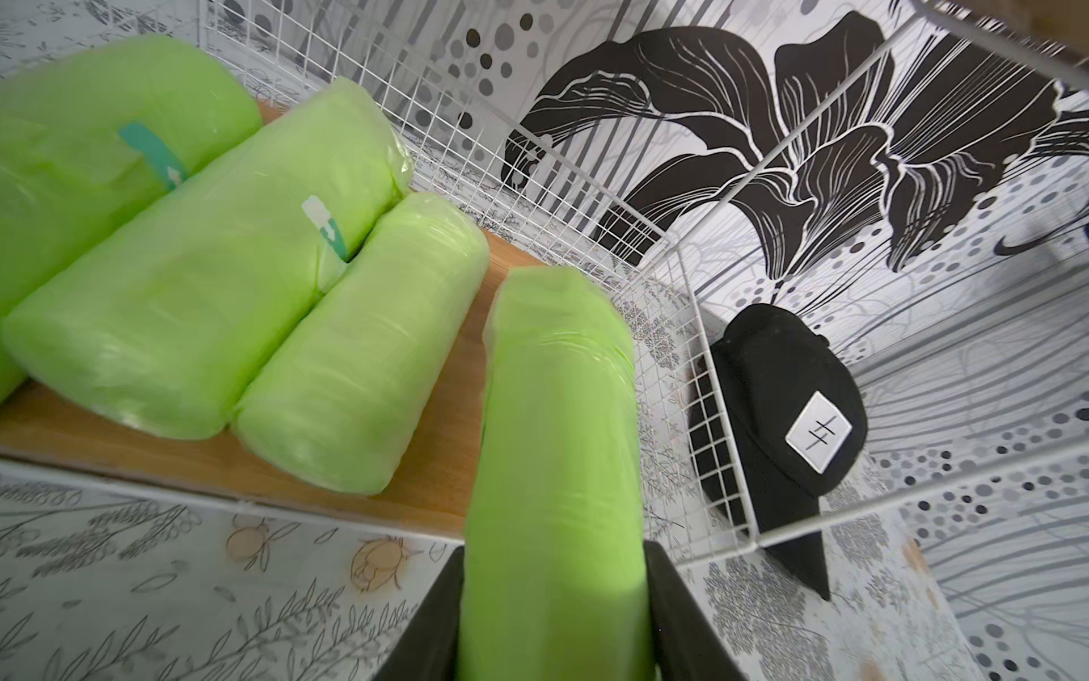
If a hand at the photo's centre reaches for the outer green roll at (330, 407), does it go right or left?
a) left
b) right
a) left
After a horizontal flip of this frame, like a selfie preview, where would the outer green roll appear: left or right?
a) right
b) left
a) right
